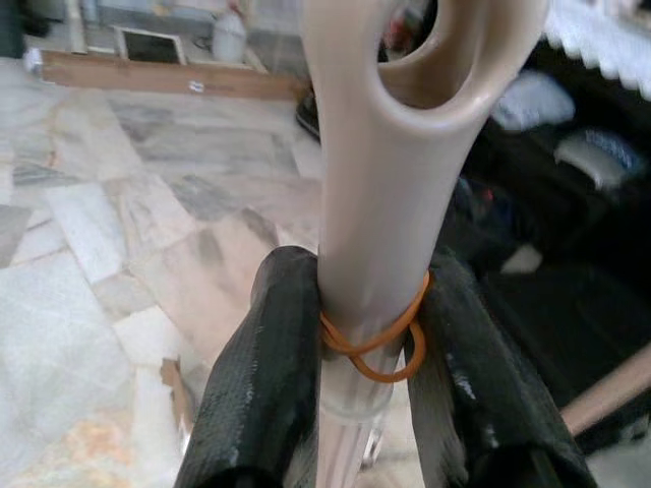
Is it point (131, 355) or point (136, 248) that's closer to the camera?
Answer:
Point (131, 355).
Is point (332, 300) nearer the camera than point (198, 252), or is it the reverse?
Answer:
Point (332, 300).
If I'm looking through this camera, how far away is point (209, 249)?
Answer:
110.0cm.
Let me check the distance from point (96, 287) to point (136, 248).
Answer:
14.3cm.
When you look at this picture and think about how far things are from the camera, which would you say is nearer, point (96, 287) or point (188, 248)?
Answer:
Point (96, 287).
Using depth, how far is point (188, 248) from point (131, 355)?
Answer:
32.2cm.
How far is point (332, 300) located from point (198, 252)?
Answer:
106.0cm.
